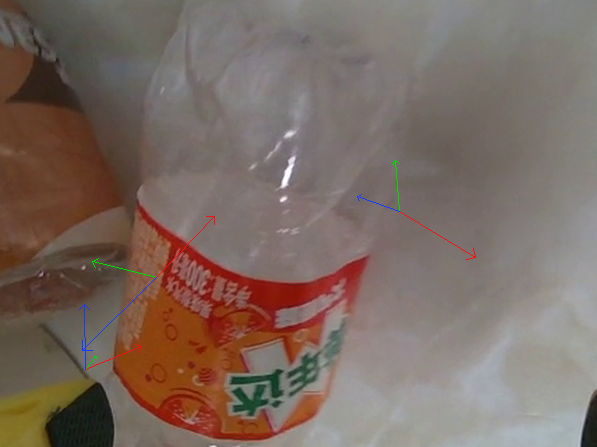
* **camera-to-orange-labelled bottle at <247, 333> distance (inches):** 4.4
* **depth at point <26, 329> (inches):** 7.2
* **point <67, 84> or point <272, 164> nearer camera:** point <272, 164>
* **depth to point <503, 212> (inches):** 5.7
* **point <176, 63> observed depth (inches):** 4.7
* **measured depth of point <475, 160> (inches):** 5.8
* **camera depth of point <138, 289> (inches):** 4.9
